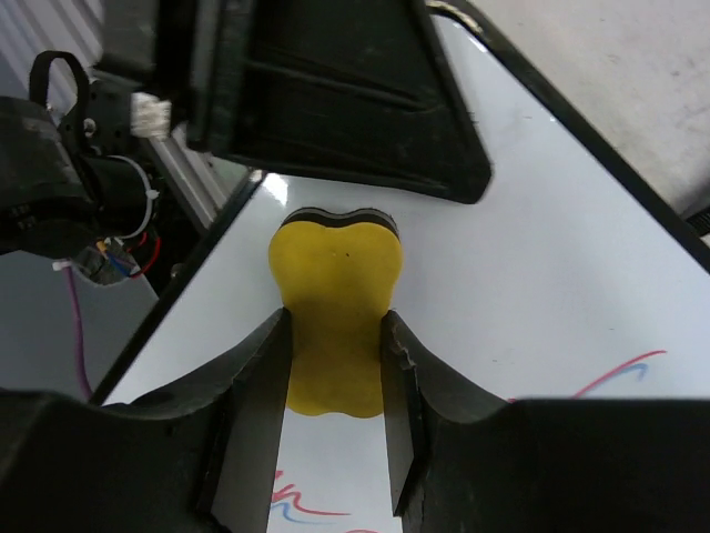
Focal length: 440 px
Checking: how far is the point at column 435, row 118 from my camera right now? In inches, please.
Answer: 4.7 inches
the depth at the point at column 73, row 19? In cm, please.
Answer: 36.9 centimetres
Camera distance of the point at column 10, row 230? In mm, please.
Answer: 235 millimetres
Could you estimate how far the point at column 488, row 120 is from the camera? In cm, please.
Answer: 12.9 centimetres
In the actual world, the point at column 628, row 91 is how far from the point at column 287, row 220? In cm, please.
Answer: 22.4 centimetres
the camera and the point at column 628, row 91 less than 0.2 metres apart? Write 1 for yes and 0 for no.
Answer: 0
